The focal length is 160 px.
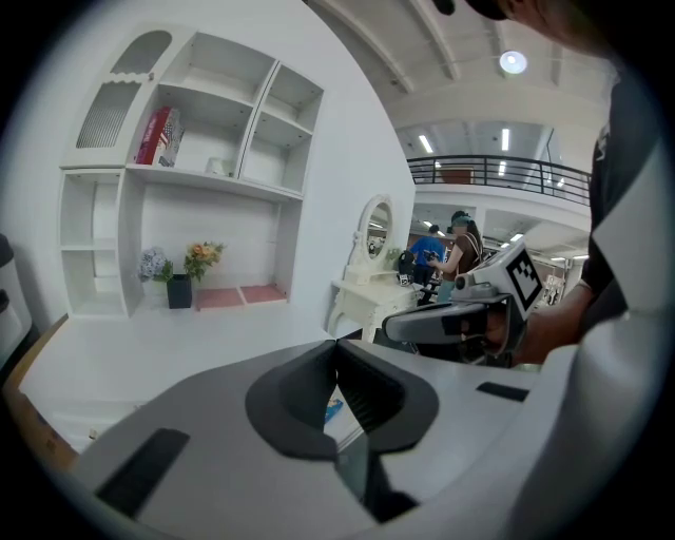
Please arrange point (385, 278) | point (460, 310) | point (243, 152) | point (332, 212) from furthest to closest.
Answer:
point (385, 278) → point (332, 212) → point (243, 152) → point (460, 310)

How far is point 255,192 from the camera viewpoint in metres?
0.630

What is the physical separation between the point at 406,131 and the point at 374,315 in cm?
562.5

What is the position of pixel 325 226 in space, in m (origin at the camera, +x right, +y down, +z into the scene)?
(-0.071, -0.285, 1.106)

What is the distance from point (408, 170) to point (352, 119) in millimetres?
1179

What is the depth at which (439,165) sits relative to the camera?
11.359ft

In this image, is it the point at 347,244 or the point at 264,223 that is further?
the point at 347,244

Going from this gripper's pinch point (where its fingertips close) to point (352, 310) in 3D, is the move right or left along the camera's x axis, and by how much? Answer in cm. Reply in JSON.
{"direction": "right", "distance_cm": 12.4}

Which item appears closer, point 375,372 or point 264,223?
point 375,372

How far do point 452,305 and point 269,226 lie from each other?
2.958 feet

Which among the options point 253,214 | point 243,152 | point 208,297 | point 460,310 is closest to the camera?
point 460,310

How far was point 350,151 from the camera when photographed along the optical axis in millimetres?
1078

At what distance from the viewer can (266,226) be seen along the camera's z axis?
837 mm

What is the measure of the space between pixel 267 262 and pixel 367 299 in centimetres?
69.2

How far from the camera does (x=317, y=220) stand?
1049 millimetres

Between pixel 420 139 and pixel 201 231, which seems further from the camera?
pixel 420 139

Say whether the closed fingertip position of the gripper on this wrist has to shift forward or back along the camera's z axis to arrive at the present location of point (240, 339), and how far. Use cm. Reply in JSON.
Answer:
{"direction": "forward", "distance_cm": 33.8}

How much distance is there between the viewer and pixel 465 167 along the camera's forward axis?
9.951 ft

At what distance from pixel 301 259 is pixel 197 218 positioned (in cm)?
63.3

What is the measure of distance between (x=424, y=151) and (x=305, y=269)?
5358mm

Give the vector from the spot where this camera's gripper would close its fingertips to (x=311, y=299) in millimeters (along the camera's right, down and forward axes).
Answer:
(-189, 195, 1076)

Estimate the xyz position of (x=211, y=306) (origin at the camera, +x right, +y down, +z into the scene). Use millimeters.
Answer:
(-519, 168, 558)

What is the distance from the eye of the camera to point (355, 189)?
48.48 inches

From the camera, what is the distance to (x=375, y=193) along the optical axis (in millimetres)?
1437

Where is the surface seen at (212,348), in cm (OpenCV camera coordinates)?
(-36.2, 24.3, 36.9)

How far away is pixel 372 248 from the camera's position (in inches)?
64.37

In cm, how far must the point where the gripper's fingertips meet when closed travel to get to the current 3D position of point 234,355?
44.4
